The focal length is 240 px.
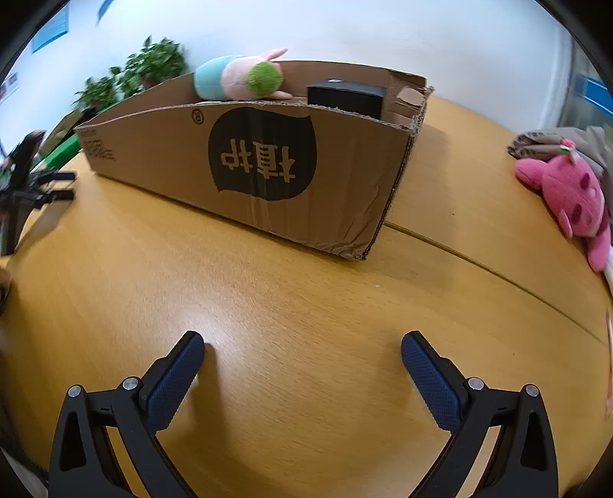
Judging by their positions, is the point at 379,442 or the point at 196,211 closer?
the point at 379,442

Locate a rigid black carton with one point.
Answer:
(346, 95)

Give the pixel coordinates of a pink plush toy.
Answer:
(570,195)

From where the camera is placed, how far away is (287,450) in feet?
0.28

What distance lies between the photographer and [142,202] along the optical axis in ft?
0.60

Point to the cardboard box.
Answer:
(161,157)

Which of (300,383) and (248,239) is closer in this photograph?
(300,383)

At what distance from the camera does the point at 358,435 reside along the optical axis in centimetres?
8.9

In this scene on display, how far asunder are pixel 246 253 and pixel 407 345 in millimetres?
109

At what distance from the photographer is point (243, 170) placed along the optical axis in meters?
0.12

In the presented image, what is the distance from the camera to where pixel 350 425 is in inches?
3.63

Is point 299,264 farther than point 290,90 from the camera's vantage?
No

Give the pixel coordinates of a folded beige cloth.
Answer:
[555,140]

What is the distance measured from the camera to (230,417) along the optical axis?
3.66 inches

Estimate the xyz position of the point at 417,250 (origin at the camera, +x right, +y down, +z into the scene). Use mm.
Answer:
(78, -6, 152)

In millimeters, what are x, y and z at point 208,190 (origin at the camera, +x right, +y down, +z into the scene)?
(-66, -47, 145)

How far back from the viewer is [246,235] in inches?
6.24

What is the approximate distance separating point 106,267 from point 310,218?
16.8cm

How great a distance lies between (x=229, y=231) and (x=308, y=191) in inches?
2.89

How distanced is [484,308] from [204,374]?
17.9cm

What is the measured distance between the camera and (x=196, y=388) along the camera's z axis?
0.10 metres
